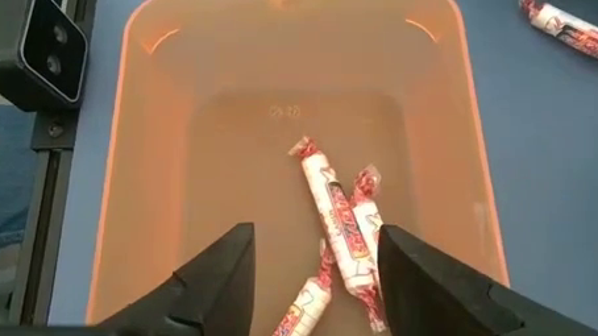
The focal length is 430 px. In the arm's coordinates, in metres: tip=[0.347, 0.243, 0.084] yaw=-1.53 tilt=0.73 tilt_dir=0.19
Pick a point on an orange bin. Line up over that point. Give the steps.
Orange bin: at (436, 99)
Spot straight below the gripper: (331, 272)
Offset right in the image ≈ 0.046 m
Offset up in the image ≈ 0.066 m
Image right, in the arm's axes = (cos(yaw), sin(yaw)) = (cos(-1.53), sin(-1.53)) = (0.041, -0.999)
Image up, in the arm's axes = (-sin(yaw), cos(yaw)) = (0.999, 0.041)
Move = offset right × image right + offset up × image up = 0.046 × (0.041, -0.999) + 0.066 × (0.999, 0.041) = (0.068, -0.043) m
Goal = tip + move = (0.347, 0.243) + (0.068, -0.043) = (0.415, 0.200) m
Distance to move = √(0.068² + (-0.043)²) = 0.080 m
Lined up to begin with (within 0.02 m)? 0.080 ≥ 0.02, so no
